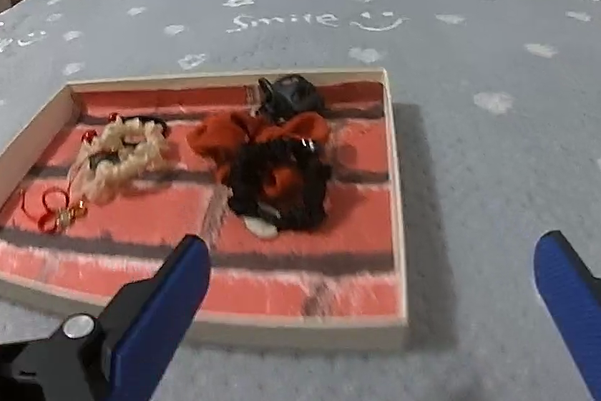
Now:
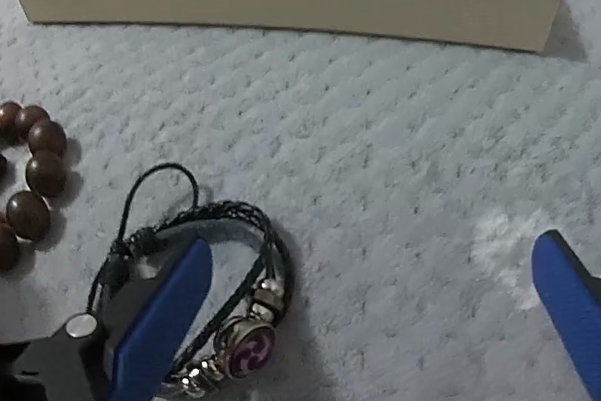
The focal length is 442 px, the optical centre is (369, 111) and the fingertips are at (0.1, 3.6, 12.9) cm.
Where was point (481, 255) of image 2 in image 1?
out of view
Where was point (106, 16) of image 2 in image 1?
[14, 296]
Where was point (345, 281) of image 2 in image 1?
out of view
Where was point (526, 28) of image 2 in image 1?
[380, 339]
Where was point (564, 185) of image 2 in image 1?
out of view
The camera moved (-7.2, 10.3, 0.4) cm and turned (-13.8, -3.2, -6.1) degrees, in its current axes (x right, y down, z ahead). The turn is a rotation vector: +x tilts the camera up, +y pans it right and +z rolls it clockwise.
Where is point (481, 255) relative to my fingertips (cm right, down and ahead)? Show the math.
Same point in image 1: out of view, so can't triangulate
Estimated depth ≈ 14.3 cm
Right of the camera ≈ 3.8 cm
Down from the camera ≈ 4.9 cm
From the fingertips = (right, down, depth) - fingertips = (3.8, 4.9, 14.3) - (0.1, 3.6, 12.9) = (3.7, 1.3, 1.4) cm
Is that point where the fingertips would close? maybe
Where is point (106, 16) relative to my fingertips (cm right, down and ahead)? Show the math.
Same point in image 1: (14, 296)
Lens distortion: too large to triangulate
Estimated depth ≈ 22.5 cm
Right of the camera ≈ -15.6 cm
Down from the camera ≈ -5.7 cm
From the fingertips = (right, down, depth) - fingertips = (-15.6, -5.7, 22.5) - (0.1, 3.6, 12.9) = (-15.7, -9.3, 9.6) cm
Is that point where the fingertips would close? no
